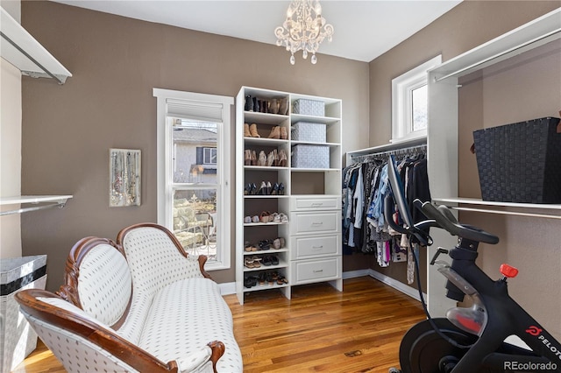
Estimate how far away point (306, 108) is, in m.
2.907
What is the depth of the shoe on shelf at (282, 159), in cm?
280.3
